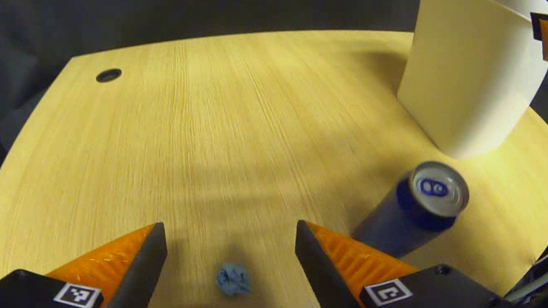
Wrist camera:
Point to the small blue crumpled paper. <233, 281>
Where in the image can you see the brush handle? I don't see the brush handle anywhere in the frame.
